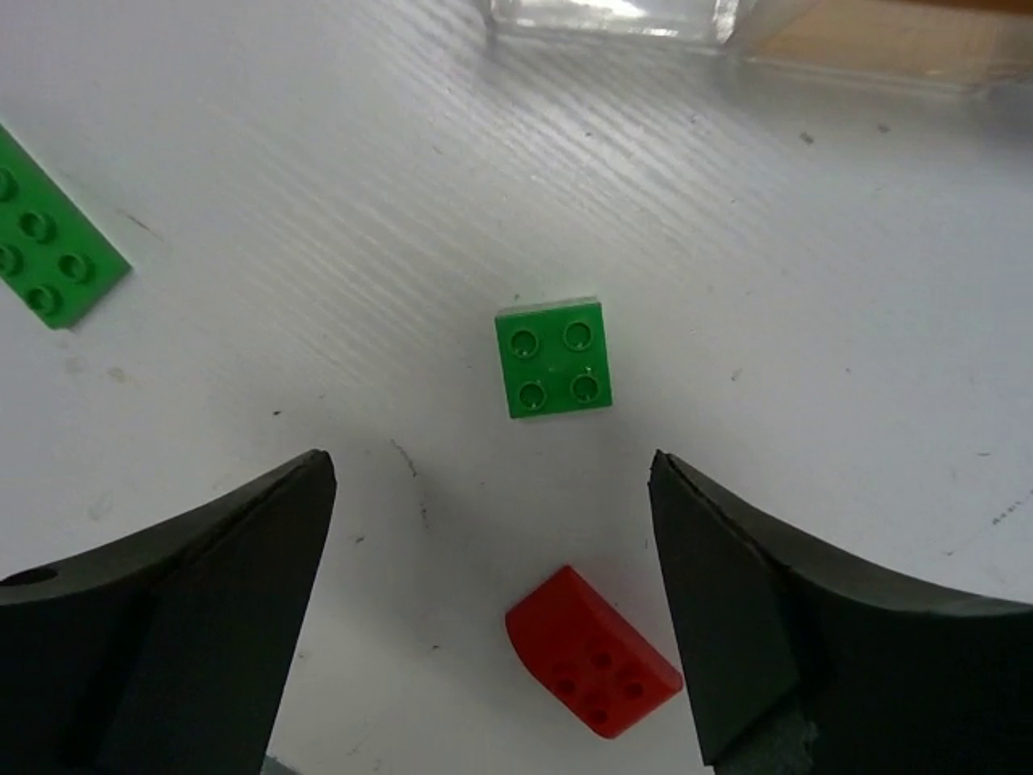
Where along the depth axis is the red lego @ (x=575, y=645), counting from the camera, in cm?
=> 21.4cm
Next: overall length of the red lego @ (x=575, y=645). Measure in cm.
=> 5.7cm
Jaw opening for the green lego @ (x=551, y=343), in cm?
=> 3.1cm
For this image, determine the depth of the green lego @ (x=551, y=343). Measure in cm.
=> 18.7cm
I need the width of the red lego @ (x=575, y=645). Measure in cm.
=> 3.5cm
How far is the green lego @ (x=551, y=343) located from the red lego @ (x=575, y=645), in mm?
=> 104mm
